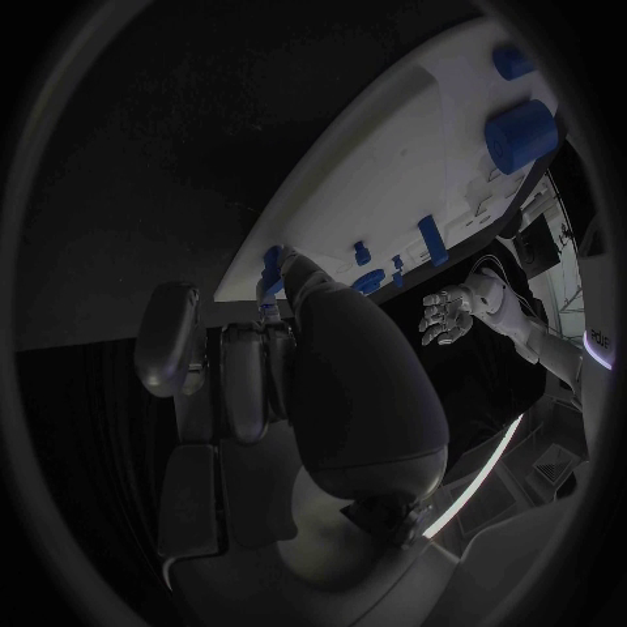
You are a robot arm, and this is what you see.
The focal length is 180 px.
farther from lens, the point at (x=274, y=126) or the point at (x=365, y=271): The point at (x=365, y=271)
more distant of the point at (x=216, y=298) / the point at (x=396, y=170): The point at (x=216, y=298)
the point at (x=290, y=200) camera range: 0.096 m
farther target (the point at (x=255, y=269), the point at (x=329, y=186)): The point at (x=255, y=269)
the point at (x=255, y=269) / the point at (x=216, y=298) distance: 0.066 m
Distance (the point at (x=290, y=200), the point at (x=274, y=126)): 0.036 m
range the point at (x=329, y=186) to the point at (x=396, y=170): 0.042 m
